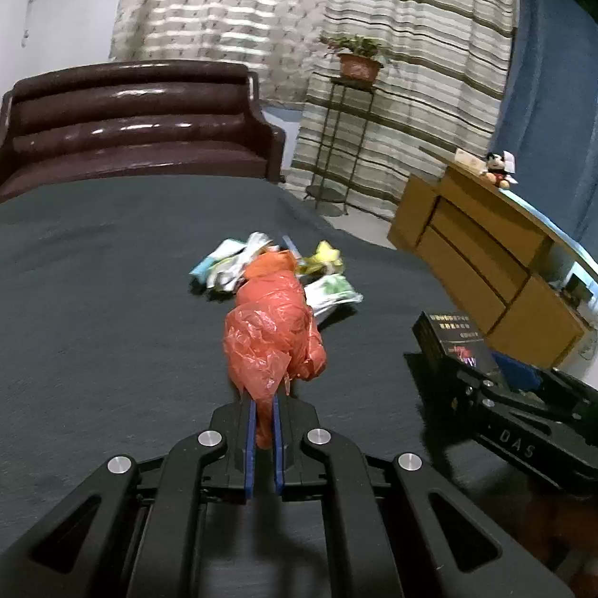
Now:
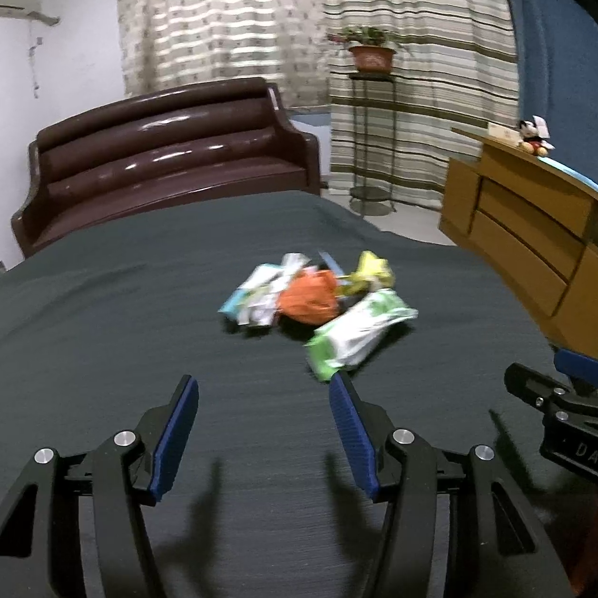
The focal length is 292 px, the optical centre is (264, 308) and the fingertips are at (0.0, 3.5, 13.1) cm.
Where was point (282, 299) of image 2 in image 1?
[248, 269]
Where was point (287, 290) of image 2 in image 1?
[252, 263]
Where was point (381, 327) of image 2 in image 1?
[331, 304]
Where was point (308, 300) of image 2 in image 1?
[270, 273]
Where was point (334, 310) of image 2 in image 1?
[293, 284]
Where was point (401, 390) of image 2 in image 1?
[344, 360]
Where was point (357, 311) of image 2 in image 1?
[312, 288]
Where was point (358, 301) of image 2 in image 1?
[313, 280]
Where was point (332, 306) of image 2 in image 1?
[291, 281]
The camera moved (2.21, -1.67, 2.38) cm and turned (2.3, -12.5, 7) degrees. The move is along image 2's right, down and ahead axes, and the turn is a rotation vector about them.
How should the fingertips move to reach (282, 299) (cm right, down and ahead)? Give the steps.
Match in image 1: (248, 269)
Lens distortion: small
Without the rotation = (248, 269) rotated by (-2.3, 12.5, -7) degrees = (308, 279)
Shift in x = 308 - 282 = 26 px
Pixels from centre = 308 - 264 = 44 px
Depth = (focal length × move right - pixels from centre × move ahead) / shift = (292 × 2.21 - 44 × 2.38) / 26 = (645.32 - 104.72) / 26 = 540.6 / 26 = 20.8 cm
Right of the camera = (x - centre x) × depth / focal length = (282 - 264) × 20.8 / 292 = 1.3 cm
Down from the camera = (y - centre y) × depth / focal length = (299 - 308) × 20.8 / 292 = -0.6 cm
Offset = (right, down, depth) - fingertips = (1.3, -0.6, 20.8) - (0.0, 3.5, 13.1) = (1.3, -4.1, 7.7) cm
Is that point where the fingertips would close? no
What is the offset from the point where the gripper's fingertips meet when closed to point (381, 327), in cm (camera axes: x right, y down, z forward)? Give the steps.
Match in image 1: (331, 304)
Lens distortion: too large to triangulate
Estimated depth ≈ 18.3 cm
Right of the camera ≈ 7.8 cm
Down from the camera ≈ 1.3 cm
Offset = (right, down, depth) - fingertips = (7.8, 1.3, 18.3) - (0.0, 3.5, 13.1) = (7.8, -2.2, 5.2) cm
Is that point where the fingertips would close? no
